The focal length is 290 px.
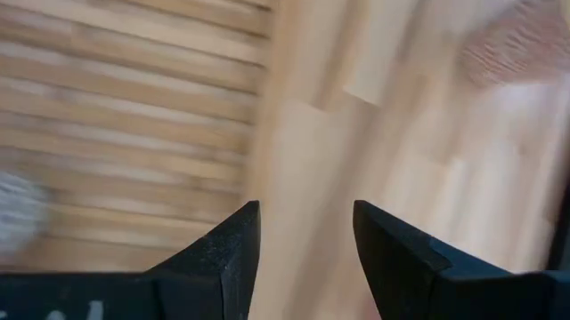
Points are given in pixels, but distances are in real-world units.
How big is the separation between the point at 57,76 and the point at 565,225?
538 millimetres

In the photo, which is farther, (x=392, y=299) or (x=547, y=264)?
(x=547, y=264)

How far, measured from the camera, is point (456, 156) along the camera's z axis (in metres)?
0.312

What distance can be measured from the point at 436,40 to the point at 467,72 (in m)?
0.050

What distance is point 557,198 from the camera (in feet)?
1.120

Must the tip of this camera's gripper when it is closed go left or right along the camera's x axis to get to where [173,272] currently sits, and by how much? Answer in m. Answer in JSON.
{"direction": "left", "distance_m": 0.032}

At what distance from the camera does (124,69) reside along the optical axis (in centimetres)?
24.1

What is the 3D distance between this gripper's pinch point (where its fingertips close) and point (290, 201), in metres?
0.164

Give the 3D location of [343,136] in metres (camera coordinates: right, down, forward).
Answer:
(0.058, -0.025, 0.284)

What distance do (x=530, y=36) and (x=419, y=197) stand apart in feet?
0.549

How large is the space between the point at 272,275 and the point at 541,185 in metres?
0.331

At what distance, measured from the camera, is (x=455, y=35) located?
0.312 metres

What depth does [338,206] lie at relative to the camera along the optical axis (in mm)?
282

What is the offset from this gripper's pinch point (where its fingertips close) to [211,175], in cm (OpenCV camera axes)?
(-7.4, -0.6, 14.4)

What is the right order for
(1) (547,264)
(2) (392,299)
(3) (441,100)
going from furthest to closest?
(1) (547,264) → (3) (441,100) → (2) (392,299)

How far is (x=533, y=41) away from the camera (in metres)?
0.235

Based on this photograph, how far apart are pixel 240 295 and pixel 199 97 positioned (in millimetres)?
209

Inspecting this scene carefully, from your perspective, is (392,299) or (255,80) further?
(255,80)

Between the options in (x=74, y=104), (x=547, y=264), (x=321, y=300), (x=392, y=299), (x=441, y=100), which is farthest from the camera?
(x=547, y=264)

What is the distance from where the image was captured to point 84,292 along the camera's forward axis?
0.034 m

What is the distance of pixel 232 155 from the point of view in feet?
0.847

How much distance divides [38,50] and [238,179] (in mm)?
189

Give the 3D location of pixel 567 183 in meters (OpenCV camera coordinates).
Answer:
(0.339, 0.026, 0.341)

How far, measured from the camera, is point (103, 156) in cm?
23.7

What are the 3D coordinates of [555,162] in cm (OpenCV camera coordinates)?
(32.4, 0.1, 34.1)

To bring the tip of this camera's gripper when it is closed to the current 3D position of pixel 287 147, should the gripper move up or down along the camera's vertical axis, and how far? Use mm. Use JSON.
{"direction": "up", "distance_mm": 32}

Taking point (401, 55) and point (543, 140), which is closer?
point (401, 55)
